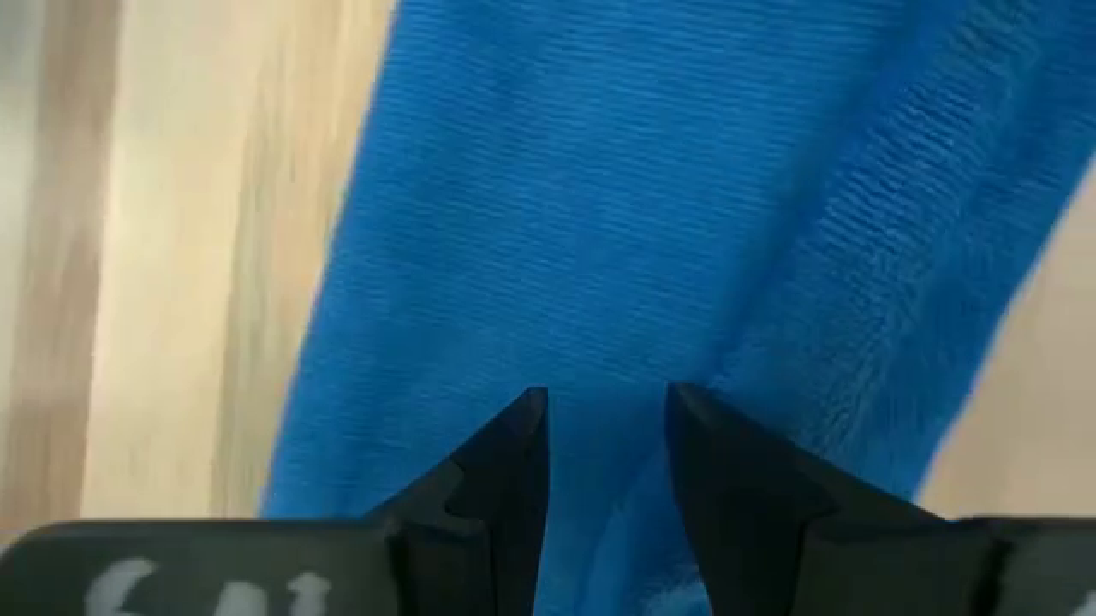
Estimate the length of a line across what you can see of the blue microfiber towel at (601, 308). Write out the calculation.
True size ≈ 14.4 cm
Edge pixels: (315, 308), (1002, 308)
Size in the image = 1002 - 315 = 687 px
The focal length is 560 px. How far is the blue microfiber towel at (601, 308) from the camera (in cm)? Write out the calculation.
Distance = focal length × true size / size in the image = 560 × 14.4 / 687 = 11.7 cm
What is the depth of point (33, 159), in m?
0.159
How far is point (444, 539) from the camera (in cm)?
4.2
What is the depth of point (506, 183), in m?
0.122
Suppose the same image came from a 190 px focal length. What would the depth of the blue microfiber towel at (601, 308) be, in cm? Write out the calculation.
Distance = focal length × true size / size in the image = 190 × 14.4 / 687 = 4.0 cm
